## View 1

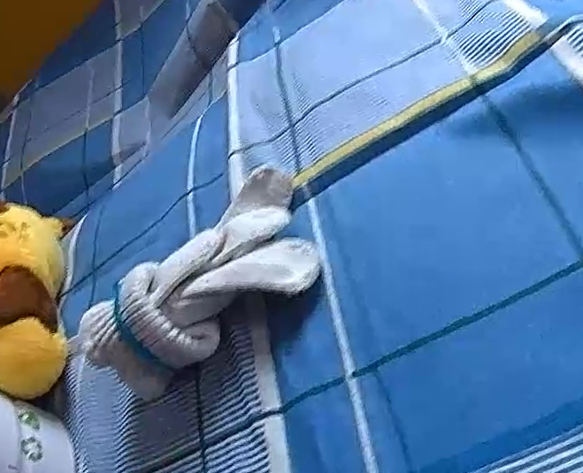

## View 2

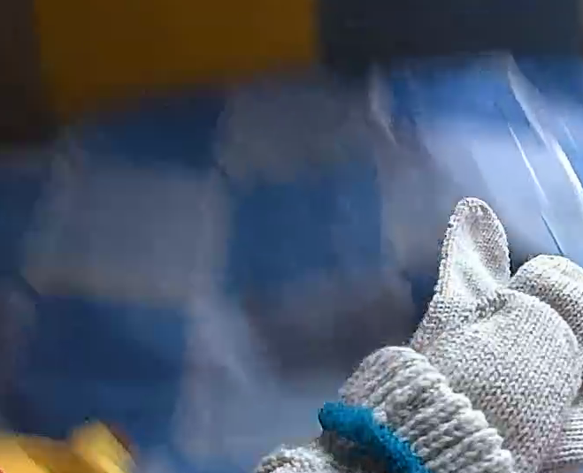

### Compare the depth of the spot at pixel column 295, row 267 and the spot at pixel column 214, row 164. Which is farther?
the spot at pixel column 214, row 164

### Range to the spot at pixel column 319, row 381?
411mm

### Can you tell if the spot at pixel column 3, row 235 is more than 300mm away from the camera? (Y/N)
Y

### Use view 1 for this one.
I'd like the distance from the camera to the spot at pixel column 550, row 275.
162mm

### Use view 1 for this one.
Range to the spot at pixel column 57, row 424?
289mm

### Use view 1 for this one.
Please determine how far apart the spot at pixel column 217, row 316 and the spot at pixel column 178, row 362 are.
32mm

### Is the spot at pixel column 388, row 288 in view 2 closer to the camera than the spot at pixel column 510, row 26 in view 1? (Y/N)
N

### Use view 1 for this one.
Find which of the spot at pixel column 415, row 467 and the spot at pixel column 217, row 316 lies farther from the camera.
the spot at pixel column 217, row 316

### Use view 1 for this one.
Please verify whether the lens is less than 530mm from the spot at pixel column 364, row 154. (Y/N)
Y

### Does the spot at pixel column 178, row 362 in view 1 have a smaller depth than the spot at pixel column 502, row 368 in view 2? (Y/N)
N

